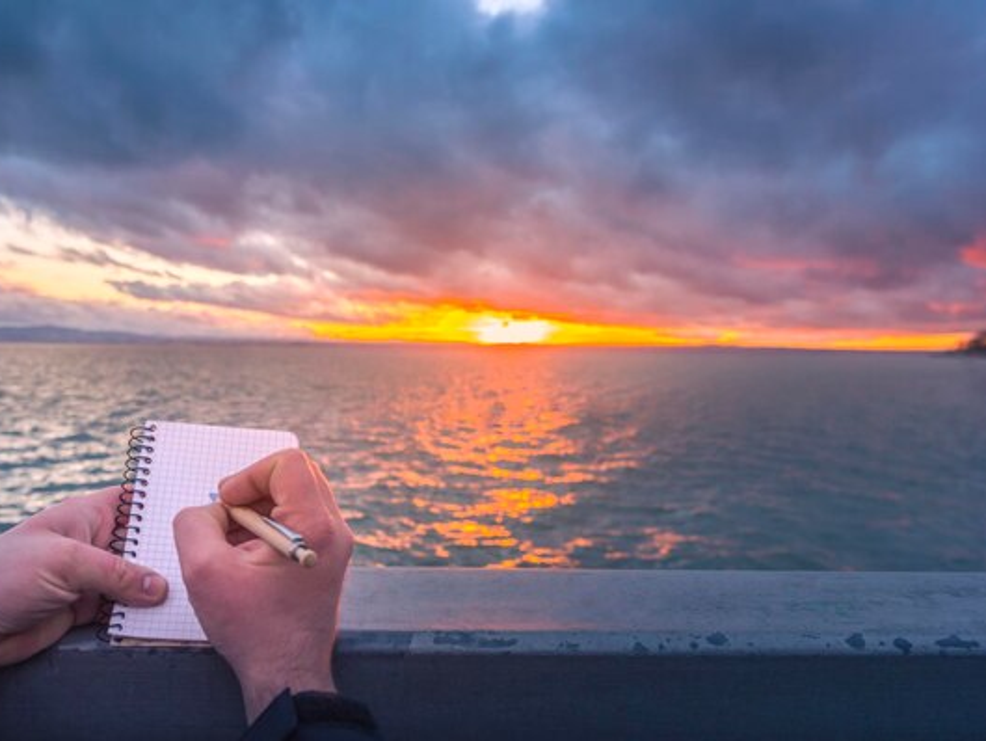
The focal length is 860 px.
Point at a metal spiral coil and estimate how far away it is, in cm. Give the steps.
Pixel: (129, 516)
Edges: (106, 641), (144, 425)
Size in the image = √((144 - 106)² + (641 - 425)²) = 219 px
Actual size ≈ 15.3 cm
Depth = focal length · actual size / size in the image = 860 · 15.3 / 219 = 60.1 cm
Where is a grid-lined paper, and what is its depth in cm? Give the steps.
Pixel: (173, 492)
Edges: (138, 637), (216, 427)
Size in the image = √((216 - 138)² + (637 - 427)²) = 224 px
Actual size ≈ 15.9 cm
Depth = focal length · actual size / size in the image = 860 · 15.9 / 224 = 61.0 cm
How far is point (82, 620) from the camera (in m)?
0.59
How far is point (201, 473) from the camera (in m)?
0.61
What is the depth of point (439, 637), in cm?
57.0
